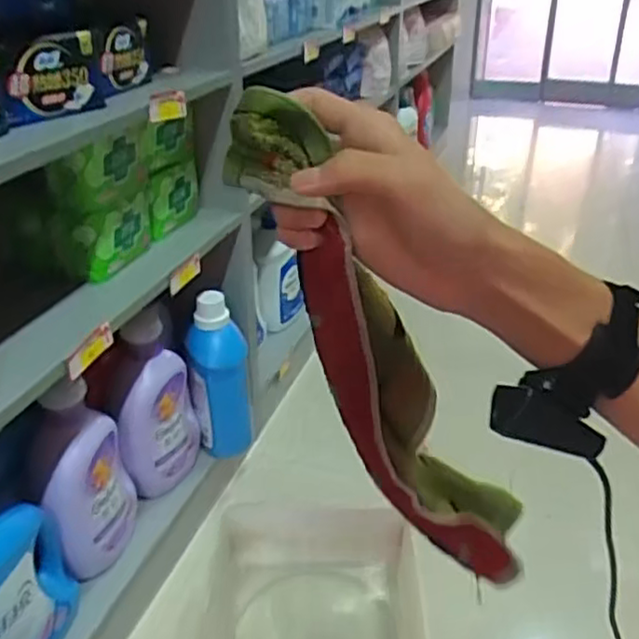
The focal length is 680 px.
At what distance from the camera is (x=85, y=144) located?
2.784 ft

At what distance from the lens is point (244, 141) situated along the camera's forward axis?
1.200 feet

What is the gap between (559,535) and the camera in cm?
122.1

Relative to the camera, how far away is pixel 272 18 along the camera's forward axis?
130.1 centimetres

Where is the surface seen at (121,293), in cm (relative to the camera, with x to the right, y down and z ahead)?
(-28.7, -3.7, 98.4)

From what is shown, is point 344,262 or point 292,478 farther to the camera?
point 292,478

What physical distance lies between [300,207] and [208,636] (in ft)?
3.009

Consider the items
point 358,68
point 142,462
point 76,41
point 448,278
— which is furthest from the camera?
point 358,68

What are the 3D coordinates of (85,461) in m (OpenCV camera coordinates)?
(-0.330, 0.200, 0.960)

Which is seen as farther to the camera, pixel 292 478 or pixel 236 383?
pixel 292 478

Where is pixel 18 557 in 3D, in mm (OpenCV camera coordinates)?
(-362, 286, 822)

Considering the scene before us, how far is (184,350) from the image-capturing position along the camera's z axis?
1151 millimetres

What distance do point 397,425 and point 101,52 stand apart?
2.136ft

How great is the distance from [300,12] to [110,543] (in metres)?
1.105

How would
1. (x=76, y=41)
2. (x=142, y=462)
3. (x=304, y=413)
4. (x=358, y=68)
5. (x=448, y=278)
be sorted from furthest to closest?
1. (x=358, y=68)
2. (x=304, y=413)
3. (x=142, y=462)
4. (x=76, y=41)
5. (x=448, y=278)

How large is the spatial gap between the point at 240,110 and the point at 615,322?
241 millimetres

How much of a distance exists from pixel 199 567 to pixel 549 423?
0.823m

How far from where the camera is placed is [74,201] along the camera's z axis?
886mm

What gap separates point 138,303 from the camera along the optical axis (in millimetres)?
987

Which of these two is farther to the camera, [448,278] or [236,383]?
[236,383]

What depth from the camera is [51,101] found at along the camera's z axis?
77.9 centimetres

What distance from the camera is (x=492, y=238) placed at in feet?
1.131

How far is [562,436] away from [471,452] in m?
0.785
